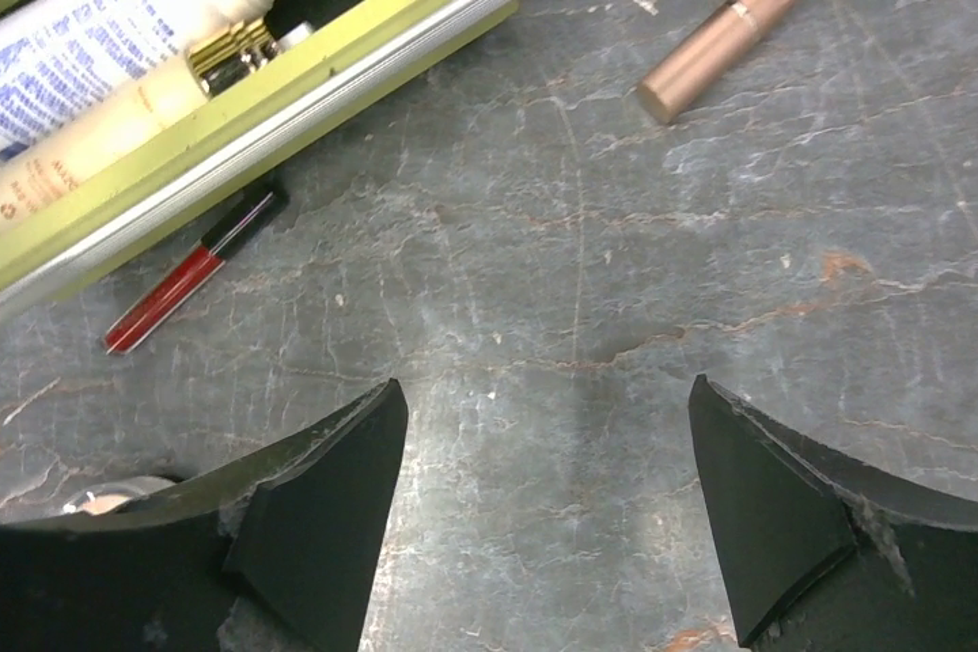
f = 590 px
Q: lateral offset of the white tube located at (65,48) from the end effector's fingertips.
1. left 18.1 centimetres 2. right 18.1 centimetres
1.
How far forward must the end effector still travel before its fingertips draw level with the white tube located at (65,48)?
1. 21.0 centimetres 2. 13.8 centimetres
2.
